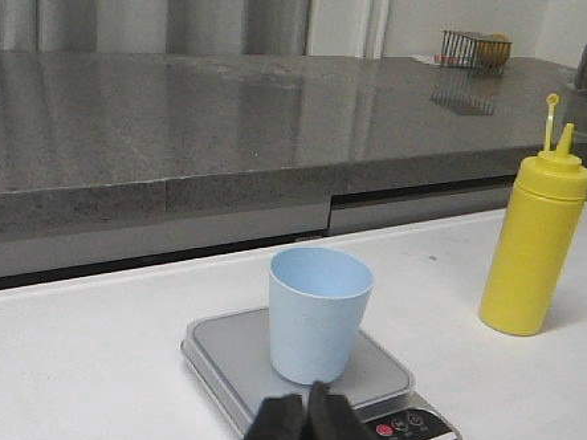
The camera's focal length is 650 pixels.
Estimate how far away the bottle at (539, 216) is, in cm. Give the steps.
True size ≈ 6.2 cm
Opposite edges: (507, 206), (576, 229)
Size in the image = √((576 − 507)² + (229 − 206)²) = 73 px
Depth = focal length × true size ÷ size in the image = 650 × 6.2 ÷ 73 = 55.2 cm
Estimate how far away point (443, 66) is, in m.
1.437
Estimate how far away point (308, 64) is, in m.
1.287
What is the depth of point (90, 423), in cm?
46.4
